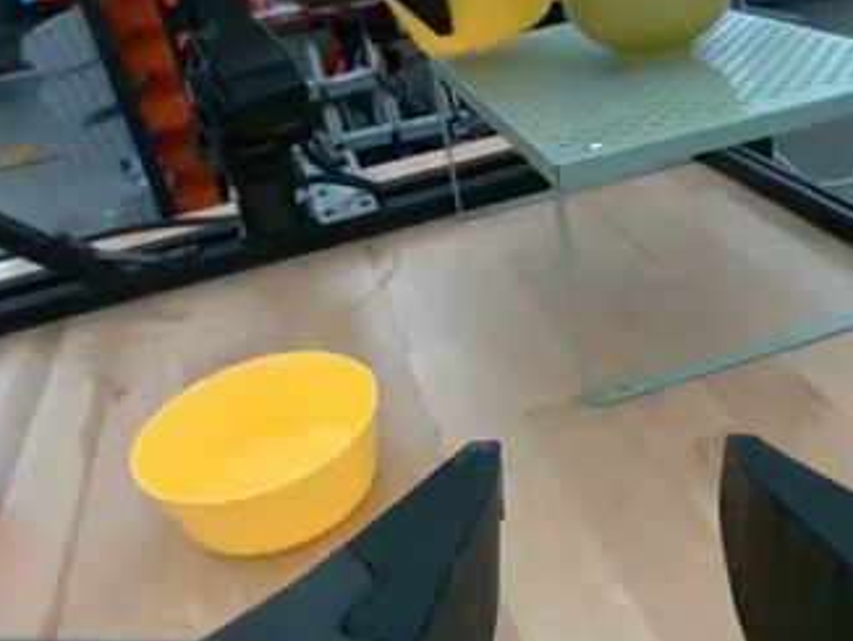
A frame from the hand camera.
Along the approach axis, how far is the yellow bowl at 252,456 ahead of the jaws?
Roughly 303mm.
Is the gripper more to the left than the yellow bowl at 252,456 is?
No.
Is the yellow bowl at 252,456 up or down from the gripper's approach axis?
Down.
